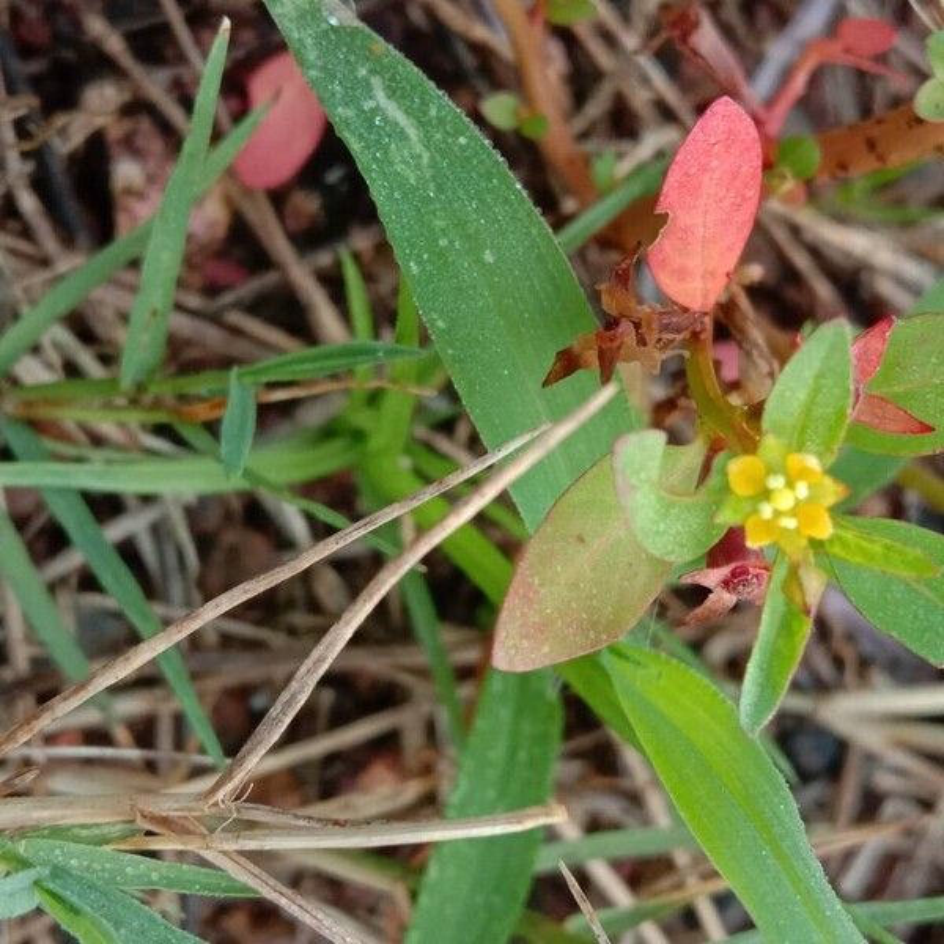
1. How long would a straight line from the leaf with red edge at (576, 579) to the blade of grass with dew at (494, 378) be in centimetres? A rough figure will do. Answer in JSON.
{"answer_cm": 2}
2. How long would a straight line from the dried stalk at (383, 589) to the small red leaflet at (708, 206) be in centimetres? A rough figure will do. Answer in JSON.
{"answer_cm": 3}
3. How long would a straight line from point (576, 785) to the green leaf at (172, 228) be in centimetres? A rough figure will do. Answer in JSON.
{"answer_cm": 8}
4. How long would a straight line from point (153, 688) to point (85, 328) be in centimetres? A rough figure will do. Answer in JSON.
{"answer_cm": 3}
5. Checking: how far is the dried stalk at (383, 589) from my camera right now in centimetres? A rough figure will do. Answer in JSON.
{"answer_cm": 13}
6. Does point (576, 785) sit beyond the 29 cm mark from the camera? Answer in JSON.
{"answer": false}
7. what is distance of point (153, 688) to the camera
(Unit: centimetres) A rough figure will do. Answer in JSON.
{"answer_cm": 19}
8. what depth is the leaf with red edge at (576, 579) at
(Unit: centimetres) A rough figure will do. Answer in JSON.
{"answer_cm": 13}
